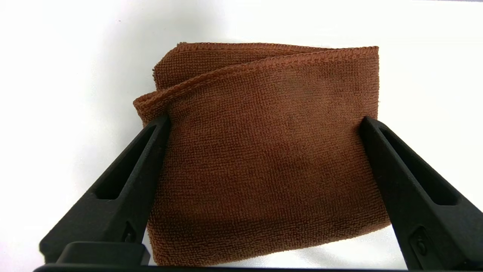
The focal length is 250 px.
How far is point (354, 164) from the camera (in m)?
0.107
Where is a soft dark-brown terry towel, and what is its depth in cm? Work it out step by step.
Pixel: (267, 191)
Edge pixels: (253, 43), (267, 253)
Apparent size = √((267 − 253)² + (253 − 43)²) = 210 px
True size ≈ 9.2 cm
Distance from the camera = focal length × true size / apparent size = 250 × 9.2 / 210 = 11.0 cm
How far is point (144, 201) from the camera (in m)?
0.087
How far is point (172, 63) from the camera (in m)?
0.110
